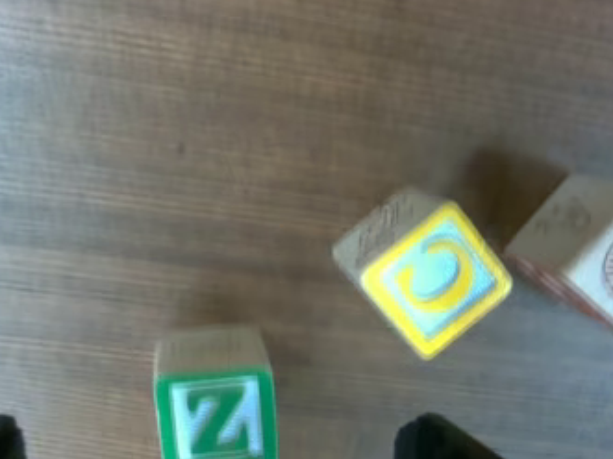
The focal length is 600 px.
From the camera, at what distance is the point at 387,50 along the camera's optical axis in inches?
6.83

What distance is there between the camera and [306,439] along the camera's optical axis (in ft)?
0.630

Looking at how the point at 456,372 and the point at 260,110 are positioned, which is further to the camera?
the point at 456,372

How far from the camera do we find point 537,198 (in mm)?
190

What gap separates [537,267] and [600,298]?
17 millimetres

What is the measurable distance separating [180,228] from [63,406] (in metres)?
0.066

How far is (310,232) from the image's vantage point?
7.05 inches

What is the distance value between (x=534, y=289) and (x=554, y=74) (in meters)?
0.064

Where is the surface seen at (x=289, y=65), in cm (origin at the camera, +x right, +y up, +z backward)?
(-0.5, 4.6, -16.9)

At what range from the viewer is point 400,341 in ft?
0.629

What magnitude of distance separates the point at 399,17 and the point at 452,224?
0.062m

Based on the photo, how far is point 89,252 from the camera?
0.168 meters

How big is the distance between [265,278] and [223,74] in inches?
2.36

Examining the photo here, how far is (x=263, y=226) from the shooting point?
176mm

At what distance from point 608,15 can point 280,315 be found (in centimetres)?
12.7

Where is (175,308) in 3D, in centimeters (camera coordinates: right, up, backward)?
(-3.9, -2.3, -17.6)

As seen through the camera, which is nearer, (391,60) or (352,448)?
(391,60)

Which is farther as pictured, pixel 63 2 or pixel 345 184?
pixel 345 184

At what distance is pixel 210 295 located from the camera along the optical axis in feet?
0.580

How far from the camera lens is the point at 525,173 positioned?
7.40 inches

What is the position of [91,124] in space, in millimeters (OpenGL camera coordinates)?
(-60, 29, -161)
